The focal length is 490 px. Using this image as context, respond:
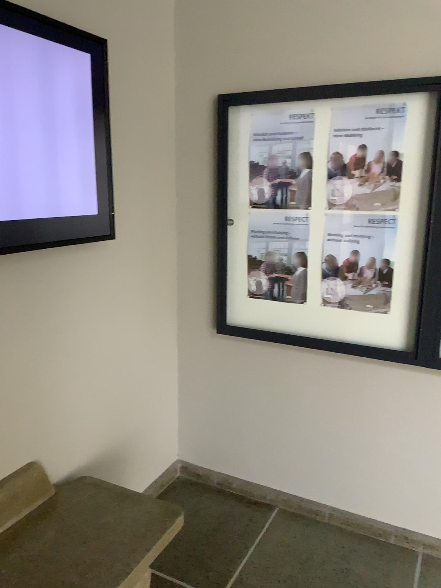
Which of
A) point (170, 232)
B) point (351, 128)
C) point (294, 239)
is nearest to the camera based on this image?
point (351, 128)

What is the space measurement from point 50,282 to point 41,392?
0.41 meters

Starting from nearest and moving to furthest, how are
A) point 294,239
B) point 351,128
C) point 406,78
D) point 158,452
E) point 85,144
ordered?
1. point 85,144
2. point 406,78
3. point 351,128
4. point 294,239
5. point 158,452

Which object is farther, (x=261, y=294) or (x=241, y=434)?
(x=241, y=434)

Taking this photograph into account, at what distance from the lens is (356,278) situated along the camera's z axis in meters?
2.13

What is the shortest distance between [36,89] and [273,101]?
102 cm

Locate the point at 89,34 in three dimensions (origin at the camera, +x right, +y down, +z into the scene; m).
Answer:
(-0.48, -0.93, 1.79)

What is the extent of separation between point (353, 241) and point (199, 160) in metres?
0.84

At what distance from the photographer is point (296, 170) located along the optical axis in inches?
85.0

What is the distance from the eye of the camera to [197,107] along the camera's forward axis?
2.32 meters

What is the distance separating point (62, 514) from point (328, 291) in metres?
1.39

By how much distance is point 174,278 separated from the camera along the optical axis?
249 centimetres

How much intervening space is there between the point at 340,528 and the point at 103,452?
1166 mm

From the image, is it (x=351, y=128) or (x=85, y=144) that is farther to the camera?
(x=351, y=128)

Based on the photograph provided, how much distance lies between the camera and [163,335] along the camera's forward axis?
252cm

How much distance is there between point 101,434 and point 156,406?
0.43m

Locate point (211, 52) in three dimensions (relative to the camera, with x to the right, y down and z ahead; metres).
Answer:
(-0.04, -1.08, 2.24)

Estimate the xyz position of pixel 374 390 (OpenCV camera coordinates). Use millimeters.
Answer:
(693, 461, 2186)

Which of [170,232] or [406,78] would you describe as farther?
[170,232]

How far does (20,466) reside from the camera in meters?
1.73

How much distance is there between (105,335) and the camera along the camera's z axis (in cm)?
212

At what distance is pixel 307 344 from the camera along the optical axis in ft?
7.46

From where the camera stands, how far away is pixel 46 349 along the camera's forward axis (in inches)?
71.5
